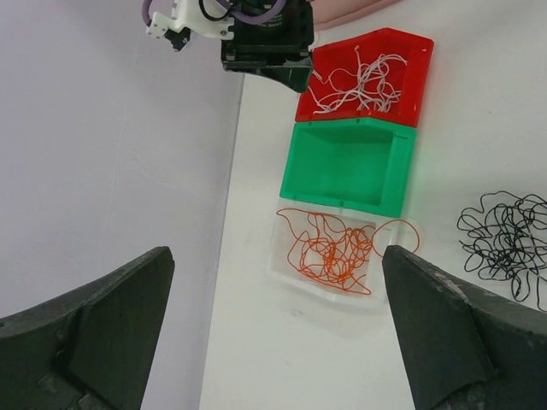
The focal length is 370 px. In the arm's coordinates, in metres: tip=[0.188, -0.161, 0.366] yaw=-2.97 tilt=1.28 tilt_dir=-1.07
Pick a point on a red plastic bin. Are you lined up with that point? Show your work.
Red plastic bin: at (388, 40)
Spot straight below the gripper: (530, 280)
Error right in the picture ≈ -0.101 m
Error up in the picture ≈ 0.319 m
Picture right, in the arm's axes = (cos(yaw), sin(yaw)) = (cos(-2.97), sin(-2.97)) = (-0.985, -0.171)
Picture up, in the arm's axes = (-sin(yaw), cos(yaw)) = (0.171, -0.985)
Move = error right · picture right + error up · picture up = -0.101 · (-0.985, -0.171) + 0.319 · (0.171, -0.985) = (0.154, -0.297) m
New position = tip + move = (0.188, -0.161) + (0.154, -0.297) = (0.342, -0.458) m
Distance to move = √(0.154² + (-0.297)²) = 0.335 m
Lined up (within 0.02 m)? 0.335 ≥ 0.02, so no
